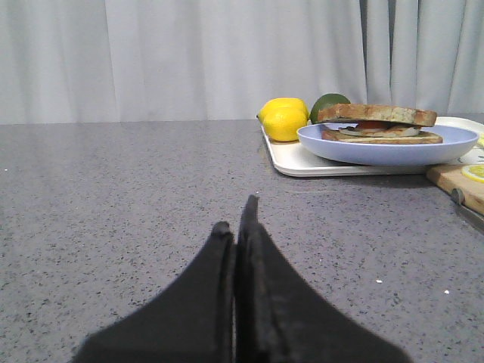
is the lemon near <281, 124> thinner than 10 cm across yes
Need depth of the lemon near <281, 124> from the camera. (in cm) 57.6
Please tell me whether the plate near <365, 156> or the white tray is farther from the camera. white tray
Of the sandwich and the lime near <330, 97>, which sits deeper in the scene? lime
